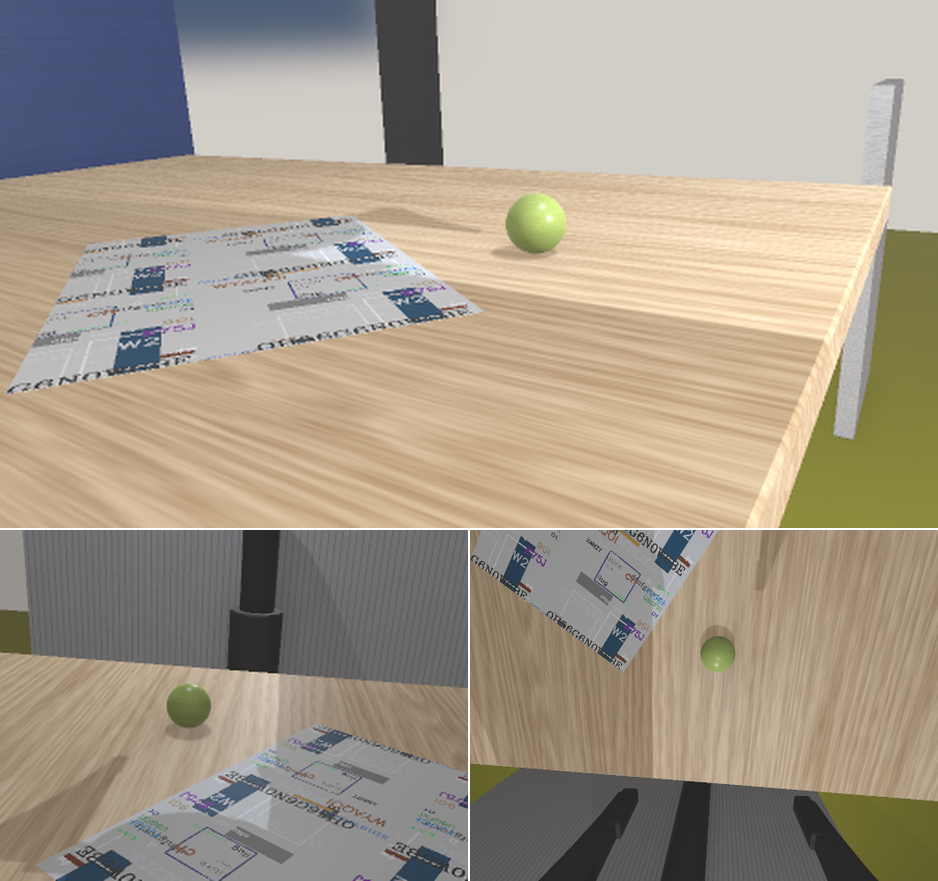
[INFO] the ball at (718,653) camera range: 27.4cm.
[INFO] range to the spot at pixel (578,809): 75.8cm.
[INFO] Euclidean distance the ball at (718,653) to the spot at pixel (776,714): 11.7cm.
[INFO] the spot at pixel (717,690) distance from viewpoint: 32.8cm.
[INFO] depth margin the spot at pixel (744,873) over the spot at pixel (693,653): 27.8cm.
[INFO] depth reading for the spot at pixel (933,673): 30.5cm.
